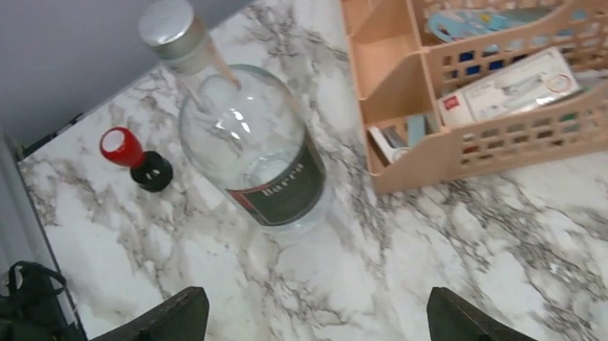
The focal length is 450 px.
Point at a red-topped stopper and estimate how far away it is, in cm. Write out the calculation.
Position in the image: (119, 143)
Edges: (108, 160), (136, 138)
Size in pixels = √((136 - 108)² + (160 - 138)²) = 36 px
Actual size ≈ 3.3 cm
Distance from the camera = focal length · actual size / size in pixels = 450 · 3.3 / 36 = 41.2 cm
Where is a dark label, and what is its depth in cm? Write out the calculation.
Position in the image: (278, 200)
Edges: (251, 214), (321, 160)
Size in pixels = √((321 - 251)² + (214 - 160)²) = 88 px
Actual size ≈ 7.4 cm
Distance from the camera = focal length · actual size / size in pixels = 450 · 7.4 / 88 = 37.8 cm
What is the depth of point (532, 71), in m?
0.386
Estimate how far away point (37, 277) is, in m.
0.465
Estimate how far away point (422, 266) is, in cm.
40.9
